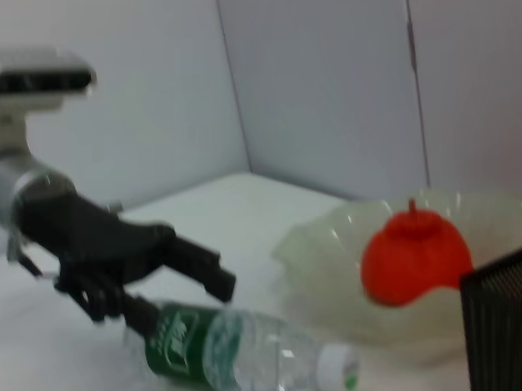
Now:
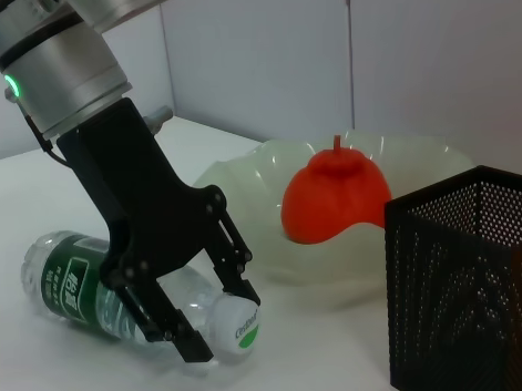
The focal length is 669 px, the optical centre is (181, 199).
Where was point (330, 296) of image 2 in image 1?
[414, 356]
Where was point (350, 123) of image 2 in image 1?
[424, 177]
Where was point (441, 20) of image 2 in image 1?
[507, 83]
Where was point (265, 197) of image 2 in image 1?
[344, 257]
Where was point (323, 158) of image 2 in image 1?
[399, 221]
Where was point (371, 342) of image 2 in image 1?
out of view
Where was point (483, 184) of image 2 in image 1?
out of view
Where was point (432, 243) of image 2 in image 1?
[506, 315]
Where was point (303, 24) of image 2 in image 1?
[371, 87]
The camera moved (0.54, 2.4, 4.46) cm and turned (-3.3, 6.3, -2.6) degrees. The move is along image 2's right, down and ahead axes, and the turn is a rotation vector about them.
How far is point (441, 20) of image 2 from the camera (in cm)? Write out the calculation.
Match in image 1: (507, 83)
Lens distortion: small
With the camera's turn undone = (507, 83) rotated by (3.3, -6.3, 2.6) degrees = (429, 62)
Parallax in y = 62 - 20 = 42 px
Pixels from centre = 62 - 199 = -137 px
Depth = (focal length * move down - pixels from centre * move ahead) / parallax = (669 * 2.4 - (-137) * 4.46) / 42 = (1605.6 - (-611.02)) / 42 = 2216.62 / 42 = 52.8 cm
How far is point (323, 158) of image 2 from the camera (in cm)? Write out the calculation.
Match in image 1: (399, 221)
Lens distortion: small
With the camera's turn undone = (399, 221) rotated by (3.3, -6.3, 2.6) degrees = (320, 190)
Parallax in y = 190 - 158 = 32 px
Pixels from centre = 190 - 199 = -9 px
Depth = (focal length * move down - pixels from centre * move ahead) / parallax = (669 * 2.4 - (-9) * 4.46) / 32 = (1605.6 - (-40.14)) / 32 = 1645.74 / 32 = 51.4 cm
